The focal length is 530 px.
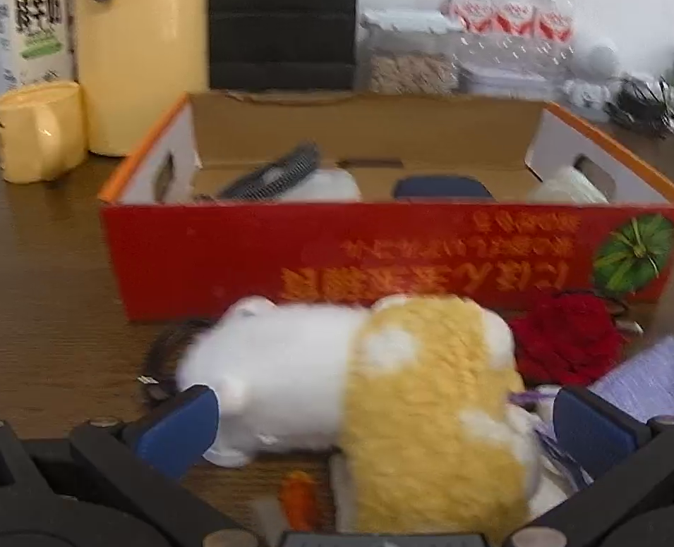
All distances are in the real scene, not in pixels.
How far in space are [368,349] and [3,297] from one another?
25.4 cm

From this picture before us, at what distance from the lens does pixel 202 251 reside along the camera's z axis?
0.807 ft

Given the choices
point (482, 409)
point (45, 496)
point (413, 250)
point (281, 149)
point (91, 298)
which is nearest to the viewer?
point (45, 496)

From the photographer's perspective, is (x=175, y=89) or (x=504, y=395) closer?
(x=504, y=395)

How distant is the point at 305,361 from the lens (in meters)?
0.172

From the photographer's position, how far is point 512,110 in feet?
1.459

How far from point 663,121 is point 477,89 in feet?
1.108

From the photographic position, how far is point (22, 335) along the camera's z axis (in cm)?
25.9

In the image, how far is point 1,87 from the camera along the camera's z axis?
2.162ft

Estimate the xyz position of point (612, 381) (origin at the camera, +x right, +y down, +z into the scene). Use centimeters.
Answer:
(12.4, 5.0, 21.3)

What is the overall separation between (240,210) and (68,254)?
0.566 ft

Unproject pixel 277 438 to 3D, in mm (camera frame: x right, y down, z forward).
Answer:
(-22, 58, 179)

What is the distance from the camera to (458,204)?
0.241m

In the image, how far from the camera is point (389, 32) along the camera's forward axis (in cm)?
55.8

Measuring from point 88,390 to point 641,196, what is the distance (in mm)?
346

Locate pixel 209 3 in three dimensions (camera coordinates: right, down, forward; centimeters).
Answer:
(-15.5, -31.4, 54.9)

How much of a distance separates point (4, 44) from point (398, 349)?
600 millimetres

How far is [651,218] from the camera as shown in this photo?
10.05 inches

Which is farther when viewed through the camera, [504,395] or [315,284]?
[315,284]

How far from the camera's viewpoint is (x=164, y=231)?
0.782ft

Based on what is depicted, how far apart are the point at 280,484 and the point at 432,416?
0.081 meters

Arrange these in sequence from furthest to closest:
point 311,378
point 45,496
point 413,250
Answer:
point 413,250 → point 311,378 → point 45,496
